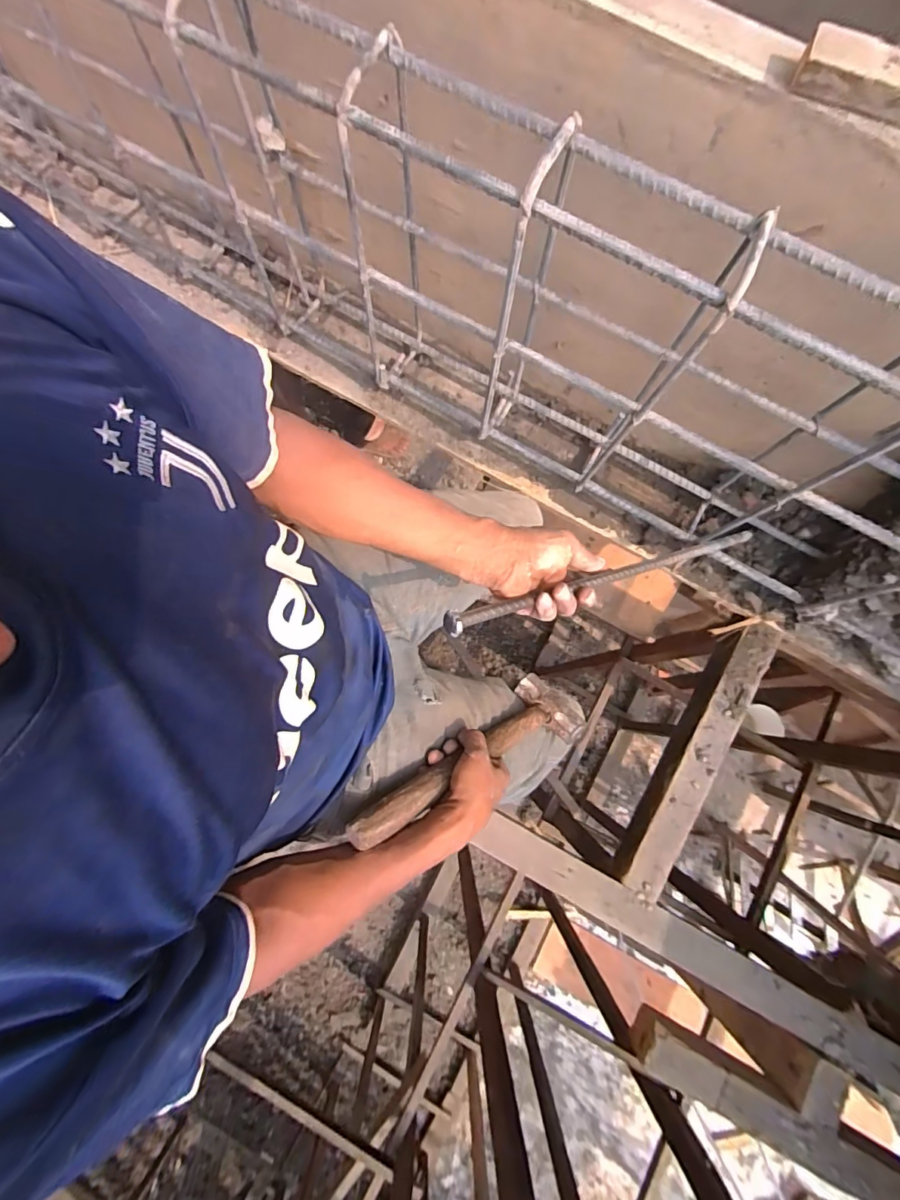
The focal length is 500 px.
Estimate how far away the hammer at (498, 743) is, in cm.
55.7
